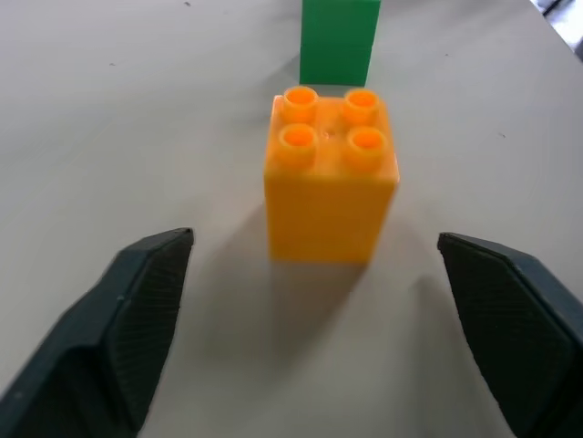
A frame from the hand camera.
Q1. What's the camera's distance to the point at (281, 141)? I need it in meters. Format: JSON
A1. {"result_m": 0.083}

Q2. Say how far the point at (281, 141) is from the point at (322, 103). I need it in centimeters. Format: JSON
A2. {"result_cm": 2.6}

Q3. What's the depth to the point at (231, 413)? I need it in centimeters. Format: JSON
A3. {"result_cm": 8.7}

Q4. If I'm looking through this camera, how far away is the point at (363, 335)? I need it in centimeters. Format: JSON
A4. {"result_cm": 10.0}

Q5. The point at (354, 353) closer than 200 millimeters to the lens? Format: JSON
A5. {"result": true}

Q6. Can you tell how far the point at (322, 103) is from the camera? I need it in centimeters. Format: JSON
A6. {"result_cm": 10.1}

